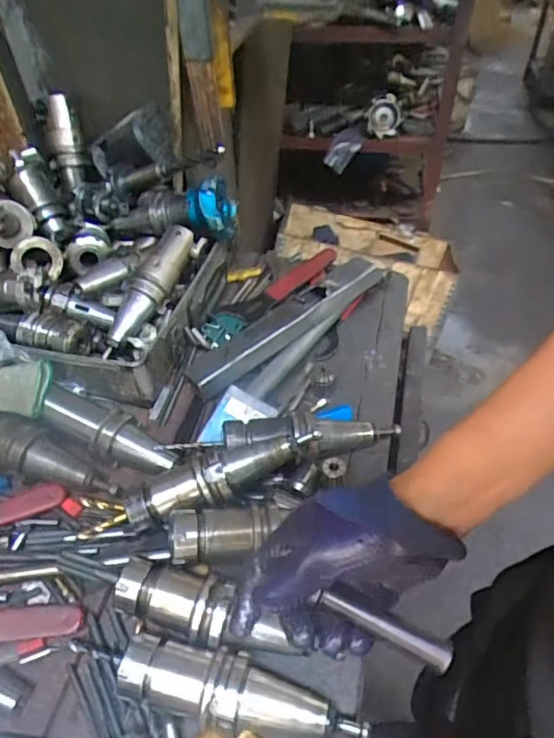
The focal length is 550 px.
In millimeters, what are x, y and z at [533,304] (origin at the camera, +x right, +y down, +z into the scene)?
(863, -218, 1853)

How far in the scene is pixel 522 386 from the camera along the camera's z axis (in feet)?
1.174

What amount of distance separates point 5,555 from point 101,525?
0.315 ft

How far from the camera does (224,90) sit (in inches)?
29.21

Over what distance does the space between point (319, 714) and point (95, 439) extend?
1.117ft

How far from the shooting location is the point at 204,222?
731 millimetres

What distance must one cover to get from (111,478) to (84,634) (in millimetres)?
162

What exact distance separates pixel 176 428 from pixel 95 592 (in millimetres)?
198

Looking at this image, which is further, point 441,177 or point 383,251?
point 441,177

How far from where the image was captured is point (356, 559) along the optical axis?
324 millimetres

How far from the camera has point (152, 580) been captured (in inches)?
18.82

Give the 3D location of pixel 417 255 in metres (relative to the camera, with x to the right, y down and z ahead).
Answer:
(0.394, -0.318, 1.542)

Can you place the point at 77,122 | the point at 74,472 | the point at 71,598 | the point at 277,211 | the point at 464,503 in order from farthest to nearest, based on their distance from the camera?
the point at 277,211 > the point at 77,122 > the point at 74,472 > the point at 71,598 > the point at 464,503

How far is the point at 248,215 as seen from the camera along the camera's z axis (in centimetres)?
167.9

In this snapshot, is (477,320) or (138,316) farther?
(477,320)

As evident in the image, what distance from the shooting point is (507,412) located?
352 millimetres

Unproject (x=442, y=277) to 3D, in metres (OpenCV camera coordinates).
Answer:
(0.425, -0.235, 1.411)

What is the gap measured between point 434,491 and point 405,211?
60.91 inches

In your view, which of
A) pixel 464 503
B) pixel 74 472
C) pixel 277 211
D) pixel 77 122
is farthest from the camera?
pixel 277 211

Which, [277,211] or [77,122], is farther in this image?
[277,211]

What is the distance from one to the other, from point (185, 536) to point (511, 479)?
0.280 m

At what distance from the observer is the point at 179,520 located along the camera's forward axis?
498 mm

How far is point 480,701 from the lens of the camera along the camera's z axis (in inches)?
17.99
